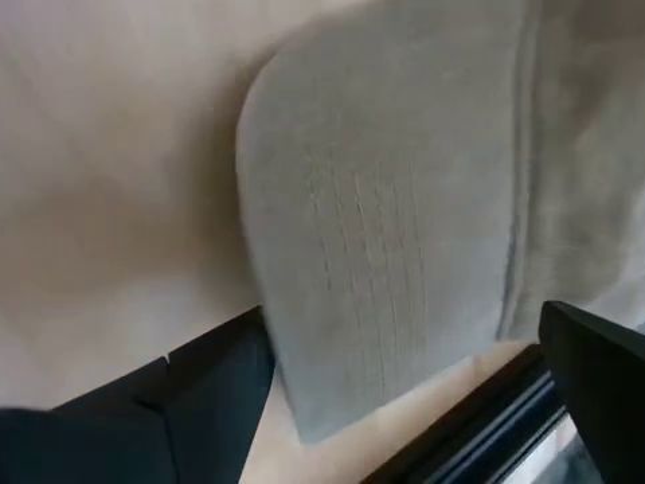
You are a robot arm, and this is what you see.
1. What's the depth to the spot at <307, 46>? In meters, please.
0.104
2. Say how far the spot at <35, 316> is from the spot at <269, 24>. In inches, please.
3.5
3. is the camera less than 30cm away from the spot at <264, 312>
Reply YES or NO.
YES
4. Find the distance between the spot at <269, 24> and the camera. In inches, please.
4.4
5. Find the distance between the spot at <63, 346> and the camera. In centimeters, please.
11.1
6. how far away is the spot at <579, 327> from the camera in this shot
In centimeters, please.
8.4
